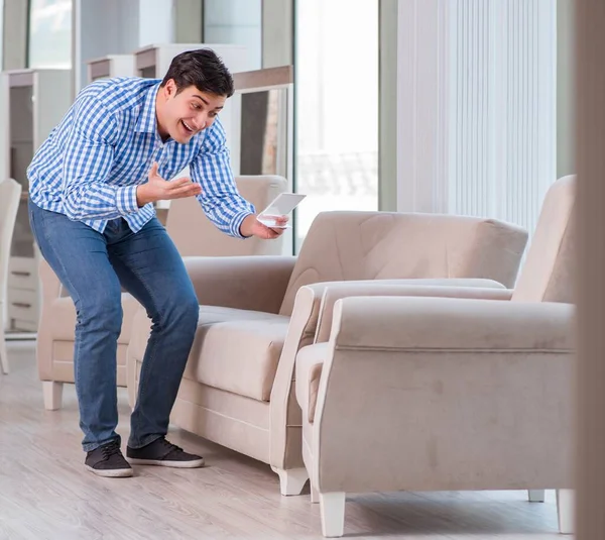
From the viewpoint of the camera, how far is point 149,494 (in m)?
4.34

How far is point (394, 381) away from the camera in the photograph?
3.51m

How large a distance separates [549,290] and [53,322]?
3.46m

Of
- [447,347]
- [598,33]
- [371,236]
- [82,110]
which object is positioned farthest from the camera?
[371,236]

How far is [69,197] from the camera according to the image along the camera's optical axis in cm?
440

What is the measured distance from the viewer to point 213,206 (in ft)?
16.4

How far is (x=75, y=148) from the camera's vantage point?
14.5 ft

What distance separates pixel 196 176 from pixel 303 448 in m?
1.31

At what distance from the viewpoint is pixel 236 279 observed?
19.6 ft

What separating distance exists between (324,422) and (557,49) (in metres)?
3.66

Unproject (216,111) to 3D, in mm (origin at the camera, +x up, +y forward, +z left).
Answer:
(419, 4549, 228)

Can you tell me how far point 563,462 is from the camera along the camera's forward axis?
12.0 feet

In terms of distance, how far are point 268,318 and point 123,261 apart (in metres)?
0.56

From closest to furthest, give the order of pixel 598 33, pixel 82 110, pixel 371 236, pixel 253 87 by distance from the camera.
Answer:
pixel 598 33 < pixel 82 110 < pixel 371 236 < pixel 253 87

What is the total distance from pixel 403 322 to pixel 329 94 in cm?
672

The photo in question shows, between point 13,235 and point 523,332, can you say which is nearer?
point 523,332

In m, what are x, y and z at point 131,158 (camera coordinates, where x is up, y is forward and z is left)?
(0.30, 4.69, 0.47)

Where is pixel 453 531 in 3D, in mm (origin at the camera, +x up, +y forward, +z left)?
(-569, 3748, -328)

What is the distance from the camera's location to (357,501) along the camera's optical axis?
4.26m

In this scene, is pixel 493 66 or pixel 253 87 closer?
pixel 493 66

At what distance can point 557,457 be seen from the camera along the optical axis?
3649 mm

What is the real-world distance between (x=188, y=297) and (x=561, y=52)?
102 inches

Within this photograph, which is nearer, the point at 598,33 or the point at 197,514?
the point at 598,33
